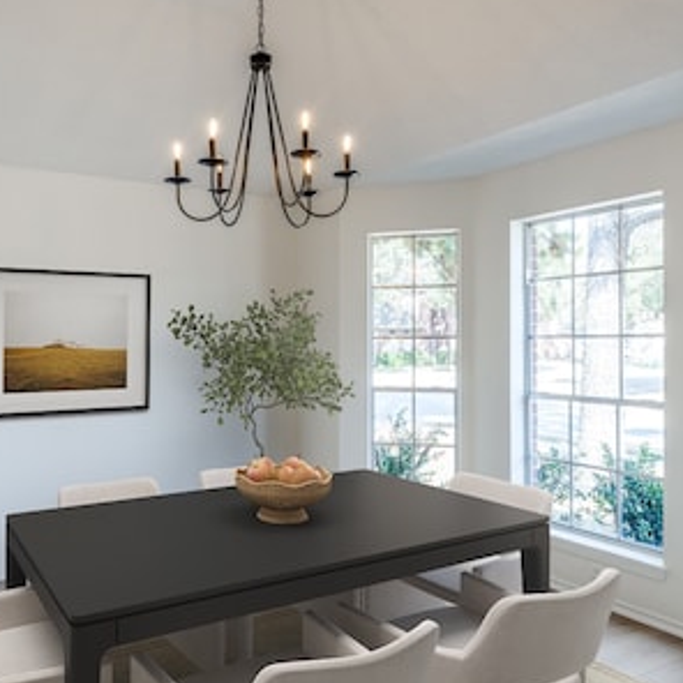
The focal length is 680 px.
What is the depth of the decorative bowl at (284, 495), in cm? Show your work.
Edges: (235, 486), (332, 489)
Actual size: about 33.3 cm
Size in pixels = sqrt((332 - 235)^2 + (489 - 486)^2) = 97 px
Depth = focal length * actual size / size in pixels = 680 * 33.3 / 97 = 233.4 cm
